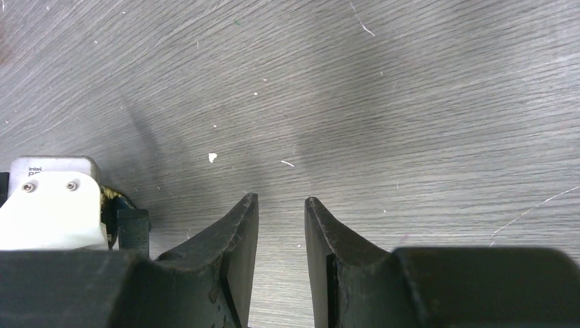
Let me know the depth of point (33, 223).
Around 159 millimeters.

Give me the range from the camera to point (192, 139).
Around 232 millimeters.

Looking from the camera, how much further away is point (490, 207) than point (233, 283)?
Around 82 millimeters.

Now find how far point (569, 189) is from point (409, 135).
Around 77 millimeters.

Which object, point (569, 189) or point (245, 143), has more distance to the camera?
Point (245, 143).

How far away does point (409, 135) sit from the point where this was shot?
Around 161 millimeters.

